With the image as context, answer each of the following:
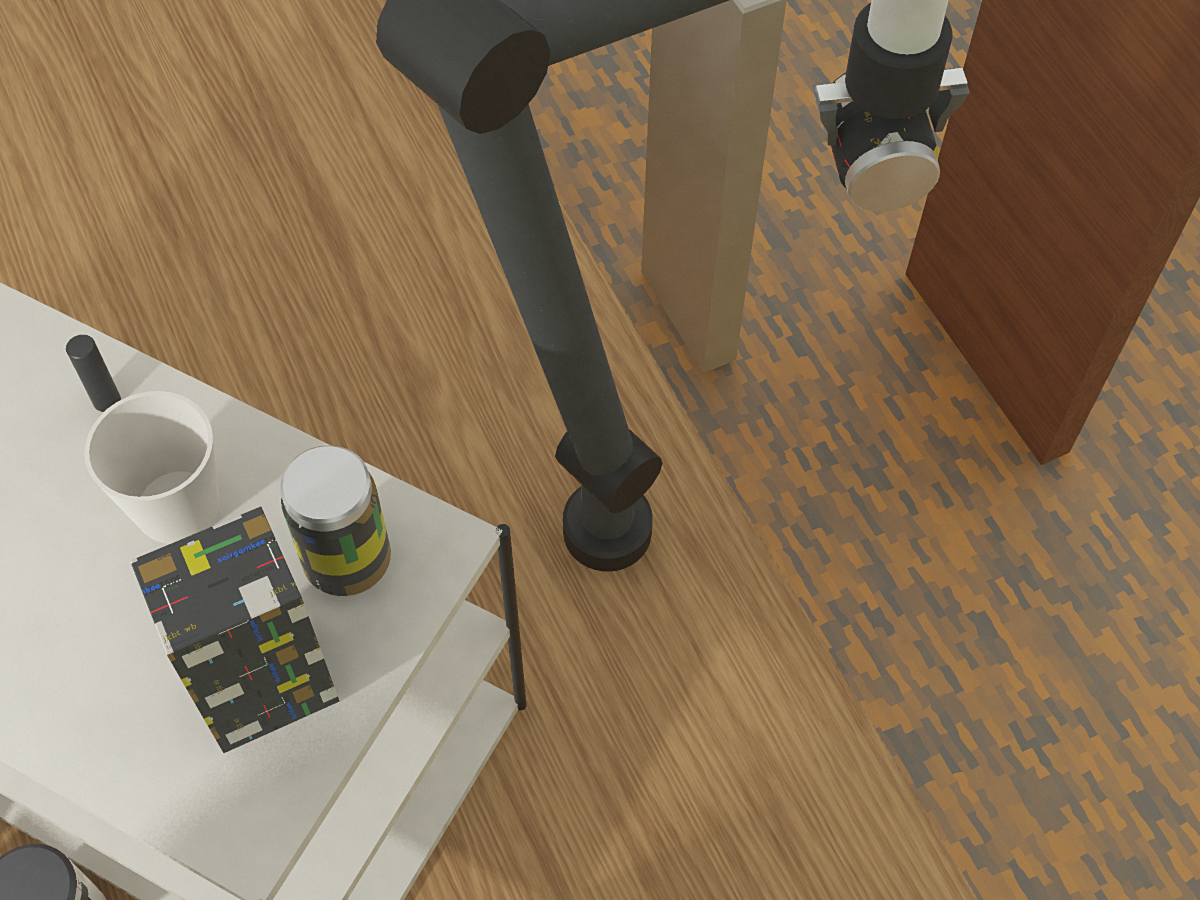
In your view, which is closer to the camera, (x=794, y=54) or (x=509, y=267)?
(x=509, y=267)

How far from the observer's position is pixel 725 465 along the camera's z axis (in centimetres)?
255.6

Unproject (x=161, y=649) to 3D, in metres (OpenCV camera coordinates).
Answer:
(-0.295, 0.134, 1.102)

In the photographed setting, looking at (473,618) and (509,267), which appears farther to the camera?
(473,618)

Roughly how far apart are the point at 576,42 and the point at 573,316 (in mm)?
258

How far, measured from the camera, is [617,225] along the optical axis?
2790mm

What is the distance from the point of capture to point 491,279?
1.669 meters

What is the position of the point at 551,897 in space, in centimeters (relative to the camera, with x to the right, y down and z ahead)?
(-4.0, 37.1, 135.6)

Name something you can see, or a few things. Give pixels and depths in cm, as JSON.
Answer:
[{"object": "jar", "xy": [335, 520], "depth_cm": 102.8}]

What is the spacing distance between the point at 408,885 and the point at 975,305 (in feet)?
5.019

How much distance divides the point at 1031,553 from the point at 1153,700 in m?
0.278

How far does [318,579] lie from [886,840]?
569mm

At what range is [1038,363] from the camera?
2437mm

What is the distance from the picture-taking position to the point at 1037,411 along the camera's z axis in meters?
2.498

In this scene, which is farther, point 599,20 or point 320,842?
point 320,842

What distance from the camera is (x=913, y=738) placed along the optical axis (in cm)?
233.5

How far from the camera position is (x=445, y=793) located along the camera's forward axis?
1.385 m

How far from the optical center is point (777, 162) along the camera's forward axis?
2861mm
